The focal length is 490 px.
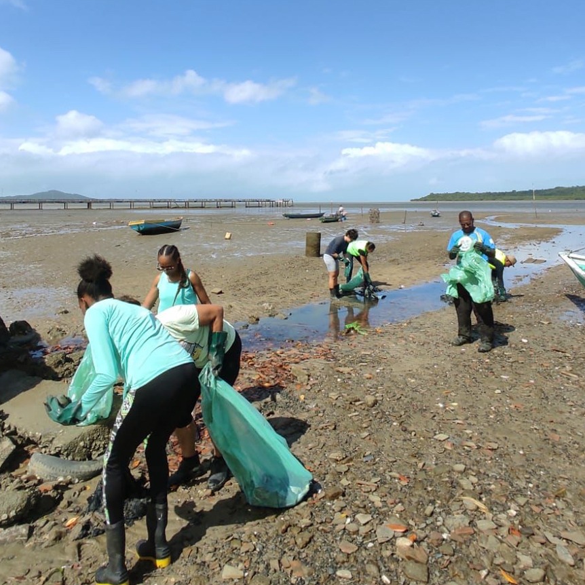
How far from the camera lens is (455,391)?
5.90 metres

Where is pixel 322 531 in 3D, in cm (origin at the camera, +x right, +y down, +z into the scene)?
(21, 168, 335)

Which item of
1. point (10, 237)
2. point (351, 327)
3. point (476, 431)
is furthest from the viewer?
point (10, 237)

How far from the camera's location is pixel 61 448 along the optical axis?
177 inches

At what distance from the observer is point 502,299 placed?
1110 cm

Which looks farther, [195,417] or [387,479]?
[195,417]

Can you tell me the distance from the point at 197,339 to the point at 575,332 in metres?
7.38

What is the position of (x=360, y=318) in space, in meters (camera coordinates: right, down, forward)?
(1.41, 0.56, 10.20)

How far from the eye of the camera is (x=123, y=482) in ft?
9.50

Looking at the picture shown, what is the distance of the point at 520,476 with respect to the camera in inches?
158

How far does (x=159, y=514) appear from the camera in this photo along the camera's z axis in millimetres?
3088

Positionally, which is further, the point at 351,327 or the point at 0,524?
the point at 351,327

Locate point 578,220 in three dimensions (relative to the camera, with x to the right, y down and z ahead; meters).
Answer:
(25.48, -6.38, 44.83)

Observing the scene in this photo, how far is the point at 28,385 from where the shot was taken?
20.0 ft

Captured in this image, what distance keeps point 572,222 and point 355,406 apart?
43.8 metres

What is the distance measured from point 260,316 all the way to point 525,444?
6412 mm

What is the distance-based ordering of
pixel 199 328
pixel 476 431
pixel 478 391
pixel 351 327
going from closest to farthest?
1. pixel 199 328
2. pixel 476 431
3. pixel 478 391
4. pixel 351 327

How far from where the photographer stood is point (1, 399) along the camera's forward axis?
585 centimetres

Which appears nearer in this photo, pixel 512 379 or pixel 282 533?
pixel 282 533

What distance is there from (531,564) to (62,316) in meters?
9.49

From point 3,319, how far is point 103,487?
8.70 meters

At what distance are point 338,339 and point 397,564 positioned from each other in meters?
5.51

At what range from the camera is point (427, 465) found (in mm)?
4195
